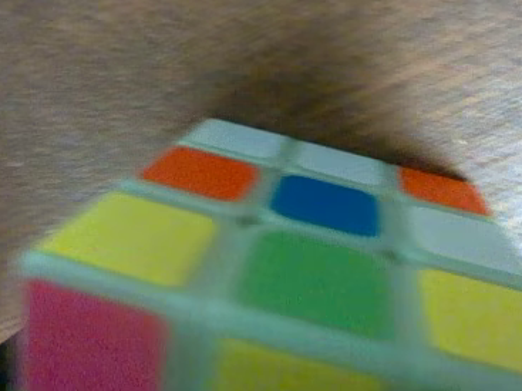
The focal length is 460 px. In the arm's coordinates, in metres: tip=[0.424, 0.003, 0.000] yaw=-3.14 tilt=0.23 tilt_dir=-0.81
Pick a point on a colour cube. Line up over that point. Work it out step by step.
Colour cube: at (288, 266)
Going straight down, the gripper lands at: (282, 279)
Offset right in the image ≈ 0.007 m
Offset up in the image ≈ 0.032 m
Image right, in the arm's axes = (cos(yaw), sin(yaw)) = (cos(-3.14), sin(-3.14)) = (-1.000, -0.002)
Image up, in the arm's axes = (-sin(yaw), cos(yaw)) = (0.002, -1.000)
Move = offset right * image right + offset up * image up = 0.007 * (-1.000, -0.002) + 0.032 * (0.002, -1.000) = (-0.007, -0.032) m
Goal = tip + move = (0.424, 0.003) + (-0.007, -0.032) = (0.417, -0.029) m
Distance to move = sqrt((-0.007)^2 + (-0.032)^2) = 0.033 m
Lined up to begin with (within 0.02 m)? 0.033 >= 0.02, so no
